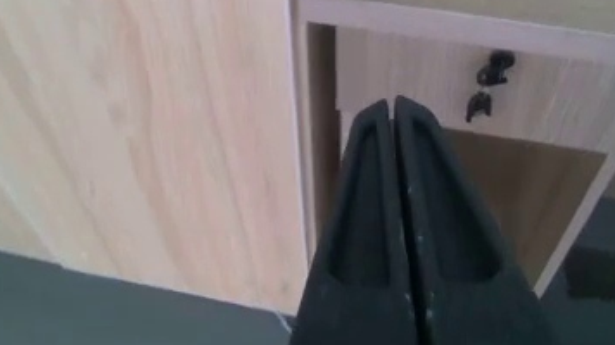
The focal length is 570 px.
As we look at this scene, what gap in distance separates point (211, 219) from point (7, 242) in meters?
0.437

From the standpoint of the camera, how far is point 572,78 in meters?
0.488

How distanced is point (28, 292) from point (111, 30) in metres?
0.676

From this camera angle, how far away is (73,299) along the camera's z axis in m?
1.030

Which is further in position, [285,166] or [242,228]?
[242,228]

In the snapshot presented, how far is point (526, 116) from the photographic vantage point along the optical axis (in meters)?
0.535

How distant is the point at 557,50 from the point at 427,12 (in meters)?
0.112

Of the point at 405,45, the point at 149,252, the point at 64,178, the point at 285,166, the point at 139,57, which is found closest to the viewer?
the point at 405,45

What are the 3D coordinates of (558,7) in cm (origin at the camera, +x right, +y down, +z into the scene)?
(21.0, -13.8, 45.6)

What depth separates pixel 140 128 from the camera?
65.9cm

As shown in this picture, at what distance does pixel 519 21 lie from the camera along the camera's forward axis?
445 mm

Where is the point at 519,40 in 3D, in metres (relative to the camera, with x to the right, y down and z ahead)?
(0.175, -0.109, 0.453)

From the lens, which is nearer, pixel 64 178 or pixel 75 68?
pixel 75 68

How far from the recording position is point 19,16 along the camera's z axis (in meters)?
0.562

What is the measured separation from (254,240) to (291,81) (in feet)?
1.051

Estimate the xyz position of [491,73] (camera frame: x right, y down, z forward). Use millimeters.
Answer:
(162, -87, 486)

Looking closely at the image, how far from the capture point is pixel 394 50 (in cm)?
50.9

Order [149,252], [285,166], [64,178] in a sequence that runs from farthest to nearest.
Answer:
[149,252] > [64,178] > [285,166]

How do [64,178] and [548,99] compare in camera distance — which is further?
[64,178]

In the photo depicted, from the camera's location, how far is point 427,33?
469 millimetres

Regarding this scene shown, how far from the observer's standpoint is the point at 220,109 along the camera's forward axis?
23.86 inches

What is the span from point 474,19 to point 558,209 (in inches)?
14.79

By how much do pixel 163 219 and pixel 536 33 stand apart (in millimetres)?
563
